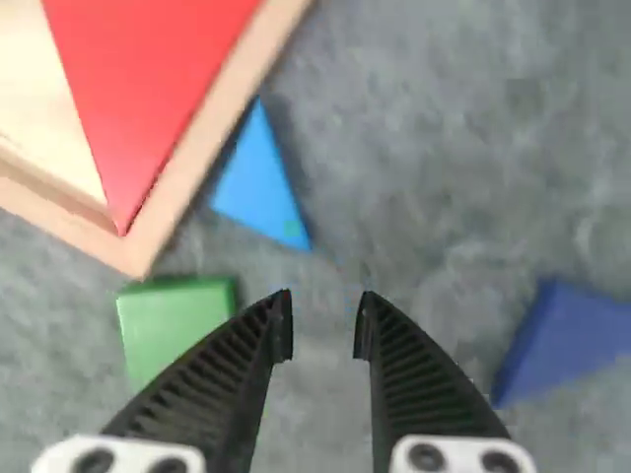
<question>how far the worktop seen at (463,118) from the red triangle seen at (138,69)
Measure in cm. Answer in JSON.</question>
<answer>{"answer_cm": 9.7}</answer>
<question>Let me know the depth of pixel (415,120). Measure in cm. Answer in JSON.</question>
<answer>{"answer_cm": 14.1}</answer>
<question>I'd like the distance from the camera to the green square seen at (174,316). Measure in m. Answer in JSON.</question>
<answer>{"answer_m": 0.144}</answer>
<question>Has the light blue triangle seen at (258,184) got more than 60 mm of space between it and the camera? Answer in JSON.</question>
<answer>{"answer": true}</answer>
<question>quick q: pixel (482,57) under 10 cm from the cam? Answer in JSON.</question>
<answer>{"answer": false}</answer>
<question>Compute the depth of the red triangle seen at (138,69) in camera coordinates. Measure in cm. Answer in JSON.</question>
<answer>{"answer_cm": 12.2}</answer>
